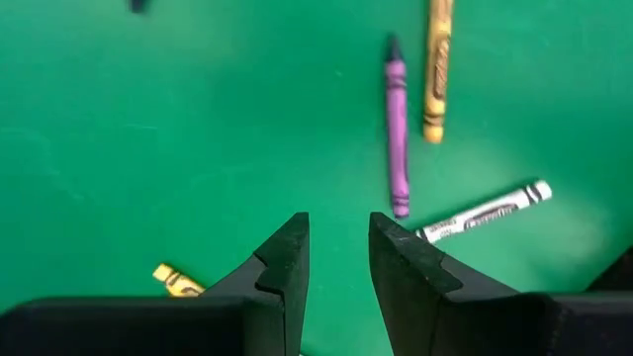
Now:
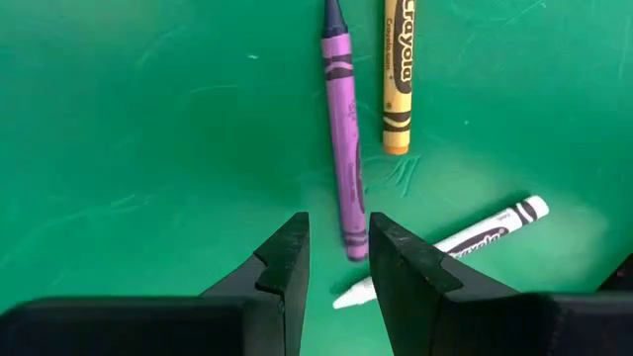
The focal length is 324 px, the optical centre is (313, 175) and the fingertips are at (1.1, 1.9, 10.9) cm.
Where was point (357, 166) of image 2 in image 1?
[404, 149]
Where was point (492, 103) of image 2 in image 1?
[506, 108]
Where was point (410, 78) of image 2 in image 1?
[443, 90]
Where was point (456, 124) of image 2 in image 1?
[479, 123]
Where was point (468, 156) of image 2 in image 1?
[487, 147]
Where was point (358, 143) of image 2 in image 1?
[406, 136]
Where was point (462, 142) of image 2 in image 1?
[483, 137]
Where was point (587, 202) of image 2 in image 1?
[587, 190]
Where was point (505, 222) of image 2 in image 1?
[516, 199]
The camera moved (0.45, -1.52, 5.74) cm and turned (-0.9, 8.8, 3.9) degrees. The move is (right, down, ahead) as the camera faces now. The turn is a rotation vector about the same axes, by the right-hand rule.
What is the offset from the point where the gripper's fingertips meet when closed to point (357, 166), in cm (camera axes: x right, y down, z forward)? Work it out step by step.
Same point in image 1: (404, 149)
Lens distortion: small
With the camera's turn undone = (404, 149) rotated by (0.9, -8.8, -3.9) degrees = (350, 140)
Parallax in y = 140 - 166 = -26 px
Pixels from centre = 140 - 175 = -35 px
Depth = (focal length * move down - pixels from centre * move ahead) / parallax = (324 * (-1.52) - (-35) * 5.74) / (-26) = (-492.48 - (-200.9)) / (-26) = -291.58 / (-26) = 11.2 cm
Right of the camera = (x - centre x) * depth / focal length = (357 - 313) * 11.2 / 324 = 1.5 cm
Down from the camera = (y - centre y) * depth / focal length = (166 - 175) * 11.2 / 324 = -0.3 cm
Offset = (right, down, depth) - fingertips = (1.5, -0.3, 11.2) - (1.1, 1.9, 10.9) = (0.4, -2.2, 0.3) cm
If I closed now, would that point be between the fingertips? no
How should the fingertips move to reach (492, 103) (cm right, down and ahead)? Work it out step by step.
Same point in image 1: (506, 108)
Lens distortion: small
With the camera's turn undone = (506, 108) rotated by (0.9, -8.8, -3.9) degrees = (440, 97)
Parallax in x = 440 - 492 = -52 px
Pixels from centre = 440 - 313 = 127 px
Depth = (focal length * move right - pixels from centre * move ahead) / parallax = (324 * 0.45 - 127 * 5.74) / (-52) = (145.8 - 728.98) / (-52) = -583.18 / (-52) = 11.2 cm
Right of the camera = (x - centre x) * depth / focal length = (492 - 313) * 11.2 / 324 = 6.2 cm
Down from the camera = (y - centre y) * depth / focal length = (103 - 175) * 11.2 / 324 = -2.5 cm
Offset = (right, down, depth) - fingertips = (6.2, -2.5, 11.2) - (1.1, 1.9, 10.9) = (5.1, -4.4, 0.3) cm
If I closed now, would that point be between the fingertips? no
